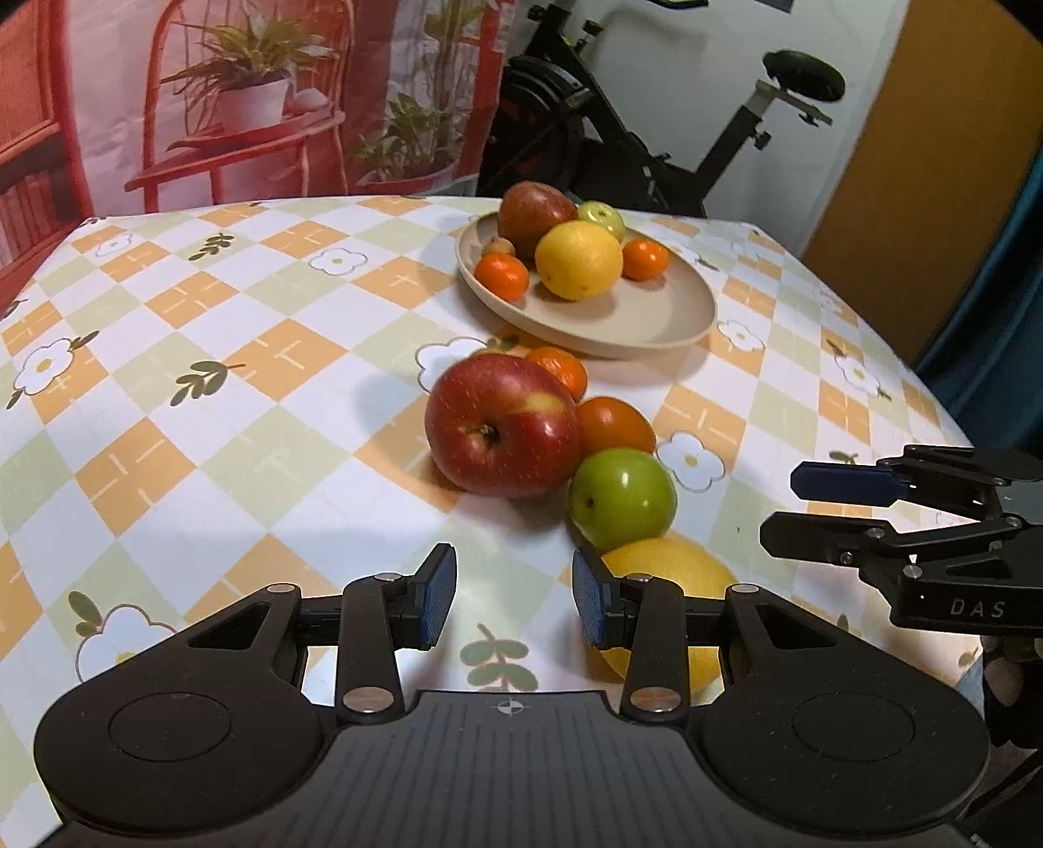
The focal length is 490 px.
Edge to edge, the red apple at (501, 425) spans 6.3 cm.
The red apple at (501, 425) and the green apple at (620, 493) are 5.4 cm apart.
